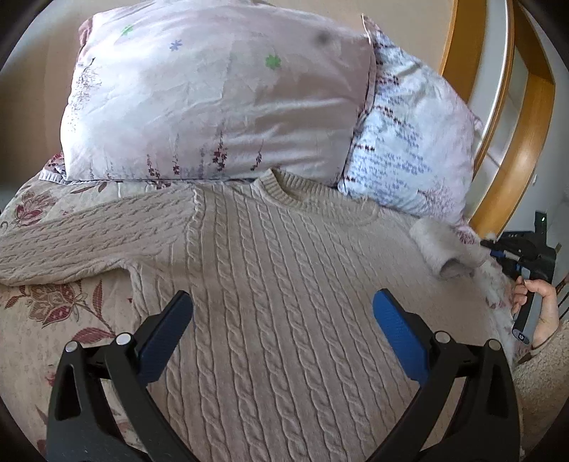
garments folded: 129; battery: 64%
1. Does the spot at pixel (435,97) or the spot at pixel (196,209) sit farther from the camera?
the spot at pixel (435,97)
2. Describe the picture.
A beige cable-knit sweater lies spread out on a bed in front of two pillows, while a hand-held black gripper reaches toward one of its sleeves from the right.
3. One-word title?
Sweater
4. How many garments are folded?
129 garments have been folded.
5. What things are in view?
A knitted sweater, two patterned pillows, a floral bedcover, curved wooden pieces, a hand holding a black gripper, and two jaws with blue pads.
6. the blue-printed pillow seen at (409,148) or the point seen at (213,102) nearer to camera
the point seen at (213,102)
